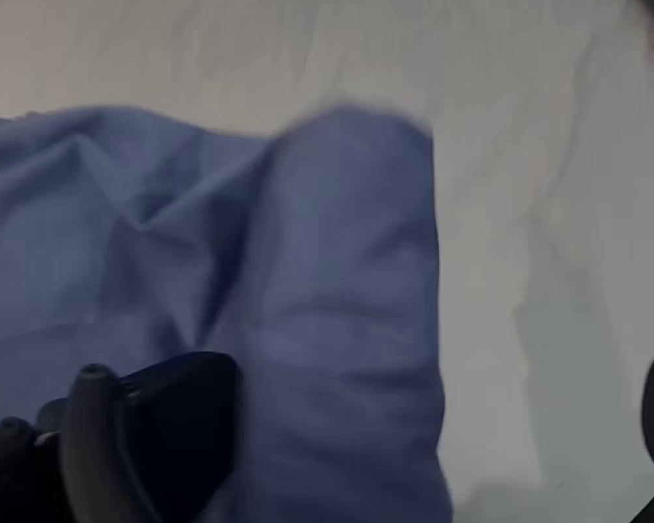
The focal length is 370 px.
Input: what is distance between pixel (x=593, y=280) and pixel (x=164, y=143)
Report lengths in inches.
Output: 12.7 in
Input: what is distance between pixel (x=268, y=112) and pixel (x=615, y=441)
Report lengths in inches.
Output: 14.3 in
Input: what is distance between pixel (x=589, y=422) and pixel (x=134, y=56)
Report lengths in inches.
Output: 15.2 in
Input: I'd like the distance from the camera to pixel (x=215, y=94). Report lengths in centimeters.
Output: 17.9 cm
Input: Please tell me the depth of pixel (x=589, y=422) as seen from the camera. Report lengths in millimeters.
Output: 228 mm
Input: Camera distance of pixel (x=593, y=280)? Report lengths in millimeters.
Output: 259 mm
